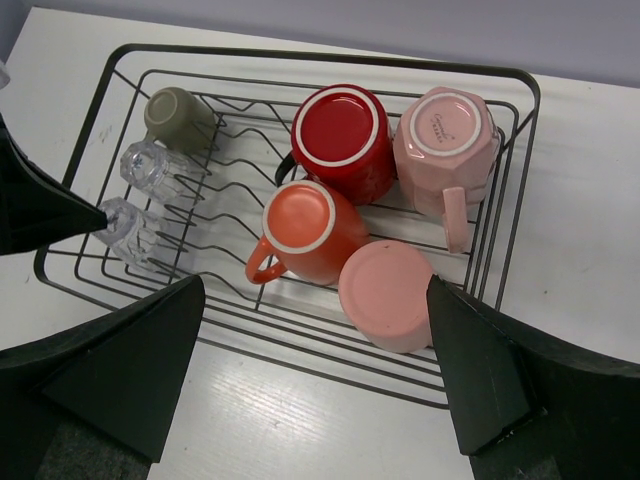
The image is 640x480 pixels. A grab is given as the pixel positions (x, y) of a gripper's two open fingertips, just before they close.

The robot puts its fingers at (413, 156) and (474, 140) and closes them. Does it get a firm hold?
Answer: No

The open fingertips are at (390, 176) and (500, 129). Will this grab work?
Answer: Yes

